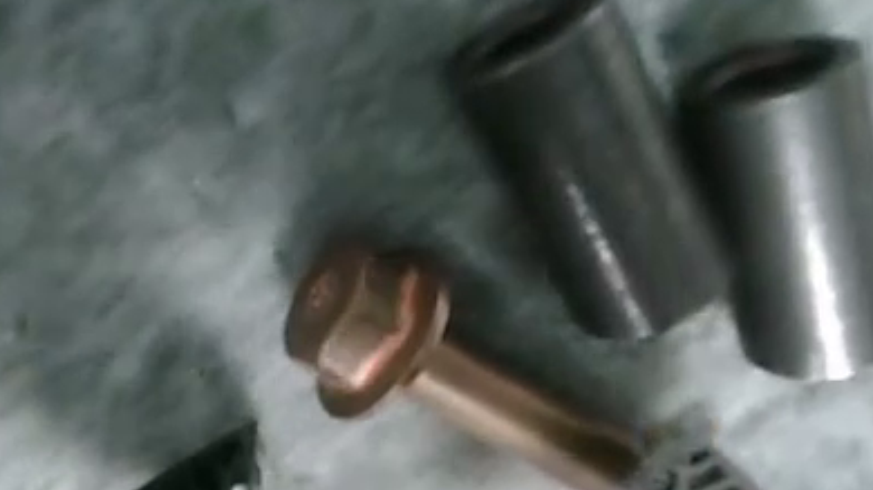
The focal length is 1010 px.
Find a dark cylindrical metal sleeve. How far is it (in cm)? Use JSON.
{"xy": [554, 90], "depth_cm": 10.0}
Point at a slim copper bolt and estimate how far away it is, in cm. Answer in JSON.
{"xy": [365, 314], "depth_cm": 10.8}
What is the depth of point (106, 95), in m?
0.105
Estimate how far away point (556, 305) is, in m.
0.122
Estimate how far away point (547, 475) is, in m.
0.130
